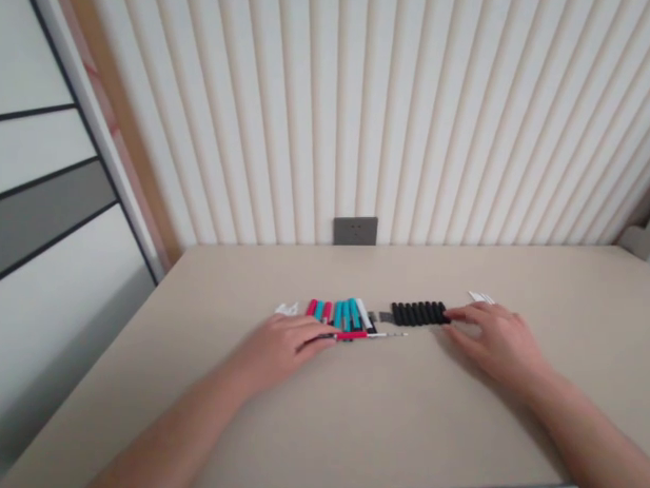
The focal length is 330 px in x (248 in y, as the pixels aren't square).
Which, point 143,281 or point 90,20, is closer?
point 90,20

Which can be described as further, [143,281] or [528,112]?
[143,281]

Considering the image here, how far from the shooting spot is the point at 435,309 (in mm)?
532

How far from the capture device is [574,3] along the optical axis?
0.358 m

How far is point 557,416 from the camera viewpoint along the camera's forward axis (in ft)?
1.129

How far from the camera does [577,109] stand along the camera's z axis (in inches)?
18.88

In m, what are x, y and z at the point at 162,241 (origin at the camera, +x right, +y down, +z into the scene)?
(-0.329, -0.013, 0.723)

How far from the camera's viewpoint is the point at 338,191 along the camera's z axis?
614 millimetres

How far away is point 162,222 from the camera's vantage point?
68.2cm

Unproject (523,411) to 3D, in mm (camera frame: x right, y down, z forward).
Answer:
(220, 241, 397)

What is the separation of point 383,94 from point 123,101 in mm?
391

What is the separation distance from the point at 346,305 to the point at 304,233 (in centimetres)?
23.1

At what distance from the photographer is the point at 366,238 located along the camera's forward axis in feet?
2.293

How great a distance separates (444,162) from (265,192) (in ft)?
1.103

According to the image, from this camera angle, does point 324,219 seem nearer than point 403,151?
No

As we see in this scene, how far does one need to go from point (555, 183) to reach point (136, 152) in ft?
2.521

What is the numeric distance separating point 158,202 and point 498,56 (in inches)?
26.07

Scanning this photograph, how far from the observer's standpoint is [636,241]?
2.189 ft

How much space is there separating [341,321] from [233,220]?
1.086ft

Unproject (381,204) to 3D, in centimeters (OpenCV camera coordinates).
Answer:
(11.0, -10.2, 63.5)

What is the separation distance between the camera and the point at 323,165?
1.871 feet
